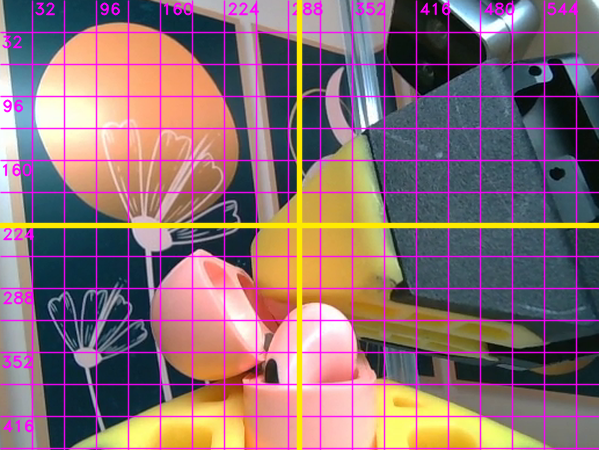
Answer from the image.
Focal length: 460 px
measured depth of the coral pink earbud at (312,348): 7.1 cm
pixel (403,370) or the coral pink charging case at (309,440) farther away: Pixel (403,370)
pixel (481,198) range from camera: 8.6 cm
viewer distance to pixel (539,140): 10.4 cm
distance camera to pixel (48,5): 53.3 cm
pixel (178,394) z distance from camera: 57.3 cm
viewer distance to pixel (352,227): 9.0 cm
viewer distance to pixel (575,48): 13.2 cm
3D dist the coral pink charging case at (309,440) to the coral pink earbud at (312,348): 1.4 cm
